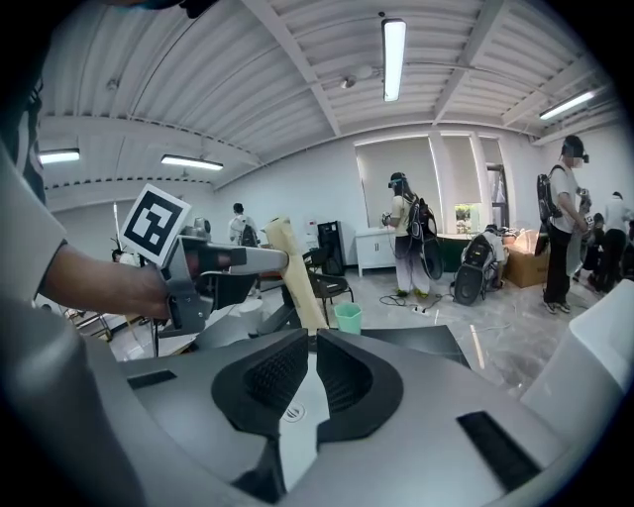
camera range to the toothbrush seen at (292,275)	0.21 m
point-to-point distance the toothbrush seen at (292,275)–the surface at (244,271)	0.07 m
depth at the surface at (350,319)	0.32 m
